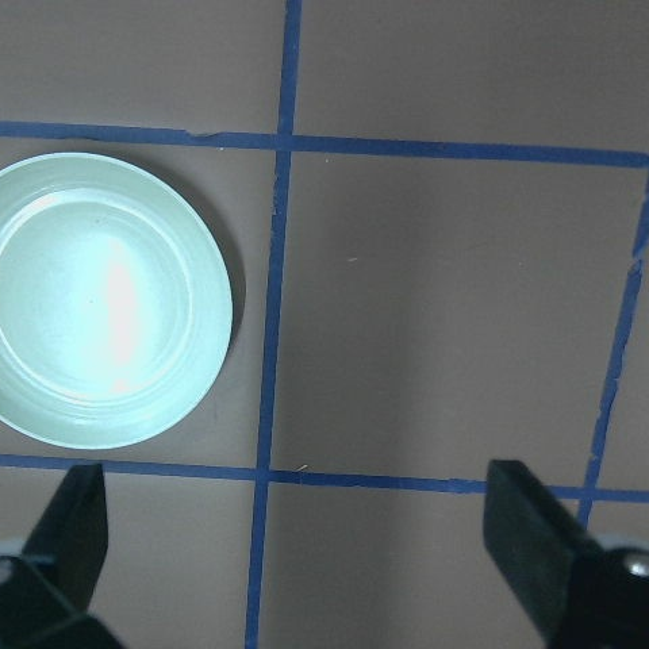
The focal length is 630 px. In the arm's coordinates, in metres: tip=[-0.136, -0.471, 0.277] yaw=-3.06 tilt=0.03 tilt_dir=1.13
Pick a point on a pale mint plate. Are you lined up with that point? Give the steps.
Pale mint plate: at (83, 298)
Where the gripper would land: (281, 285)
Offset right in the picture ≈ -0.134 m
Offset up in the picture ≈ -0.005 m
Picture right, in the arm's axes = (cos(yaw), sin(yaw)) = (cos(-3.06), sin(-3.06)) = (-0.997, -0.082)
Picture up, in the arm's axes = (-sin(yaw), cos(yaw)) = (0.082, -0.997)
Move = offset right × picture right + offset up × picture up = -0.134 × (-0.997, -0.082) + (-0.005) × (0.082, -0.997) = (0.133, 0.016) m
Goal = tip + move = (-0.136, -0.471) + (0.133, 0.016) = (-0.003, -0.455) m
Length of the move = √(0.133² + 0.016²) = 0.134 m
Lined up (within 0.02 m)? 0.134 ≥ 0.02, so no
